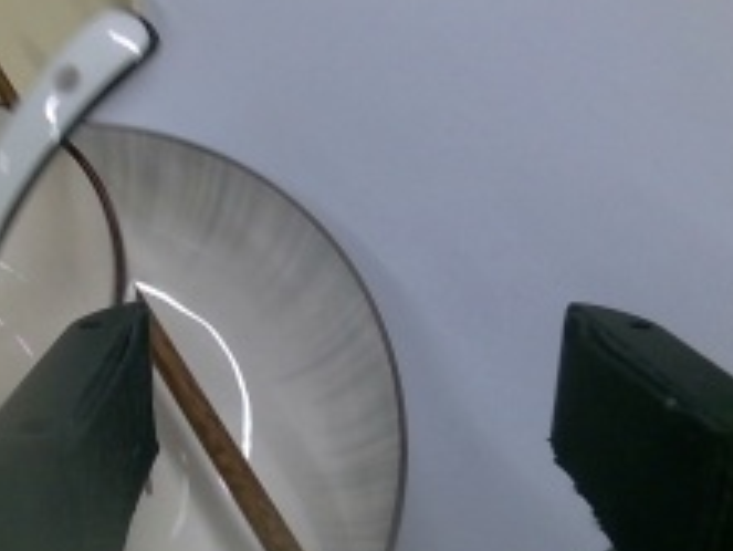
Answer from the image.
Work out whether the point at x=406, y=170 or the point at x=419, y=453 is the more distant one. the point at x=406, y=170
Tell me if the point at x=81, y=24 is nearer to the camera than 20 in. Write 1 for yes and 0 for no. 1
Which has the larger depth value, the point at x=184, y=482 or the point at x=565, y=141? the point at x=565, y=141
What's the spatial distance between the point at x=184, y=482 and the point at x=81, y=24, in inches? 7.0 in
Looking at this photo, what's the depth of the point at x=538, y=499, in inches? 7.5 in
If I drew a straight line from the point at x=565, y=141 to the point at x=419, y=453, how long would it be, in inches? 4.9 in
